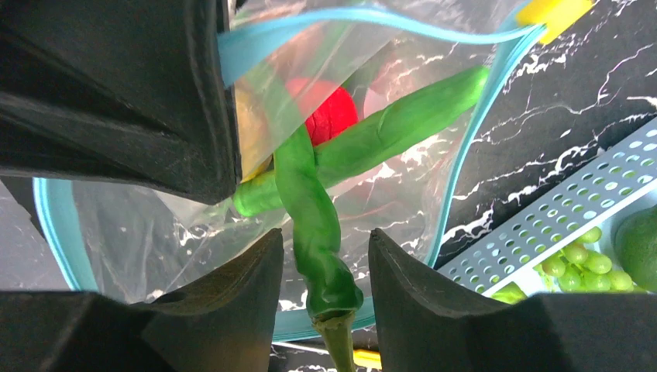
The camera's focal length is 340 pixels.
- Which direction, left or right, aligns the end effector with the long green pod located at (423, 112)?
- right
- How far must I push the gripper forward so the fingertips line up with the long green pod located at (423, 112)? Round it.
- about 3 cm
